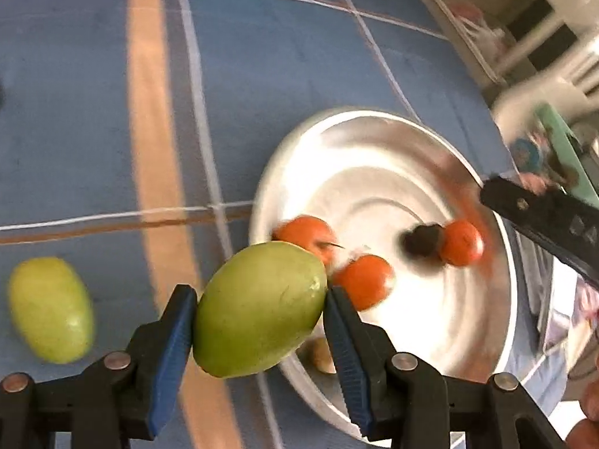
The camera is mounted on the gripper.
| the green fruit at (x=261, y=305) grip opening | 0.035 meters |
